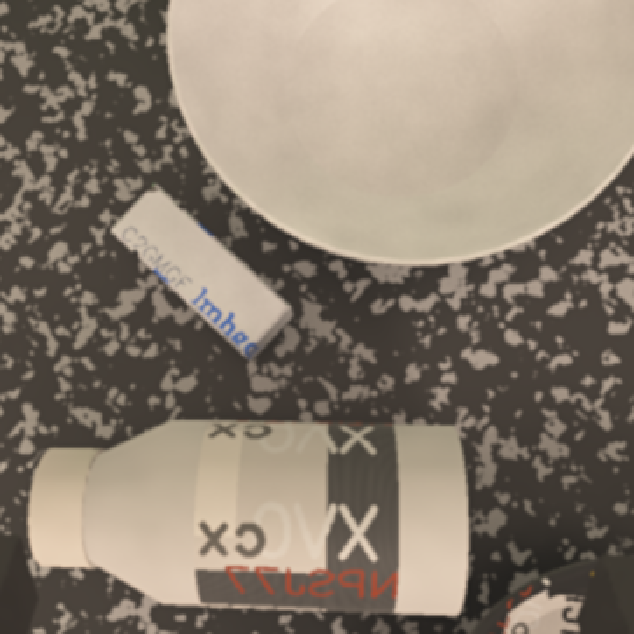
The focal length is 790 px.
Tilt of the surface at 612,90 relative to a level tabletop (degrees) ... 54
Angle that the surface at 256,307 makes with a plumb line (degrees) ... 90
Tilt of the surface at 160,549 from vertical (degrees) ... 72
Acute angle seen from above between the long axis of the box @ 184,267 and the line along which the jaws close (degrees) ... 41
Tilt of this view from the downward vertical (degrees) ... 10
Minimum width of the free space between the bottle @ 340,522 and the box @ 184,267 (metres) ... 0.018
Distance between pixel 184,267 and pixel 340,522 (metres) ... 0.083
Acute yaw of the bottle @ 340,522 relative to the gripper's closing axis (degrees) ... 0
